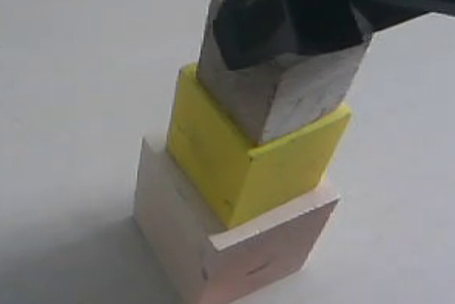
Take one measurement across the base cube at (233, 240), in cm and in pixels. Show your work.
Physical size ≈ 10.6 cm
Endpoints: (134, 214), (304, 260)
Apparent size = √((304 − 134)² + (260 − 214)²) = 176 px
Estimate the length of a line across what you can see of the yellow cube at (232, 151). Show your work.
Physical size ≈ 8.1 cm
Endpoints: (168, 134), (321, 175)
Apparent size = √((321 − 168)² + (175 − 134)²) = 158 px
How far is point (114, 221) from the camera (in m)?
0.47
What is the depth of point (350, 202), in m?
0.50
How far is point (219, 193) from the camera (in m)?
0.37
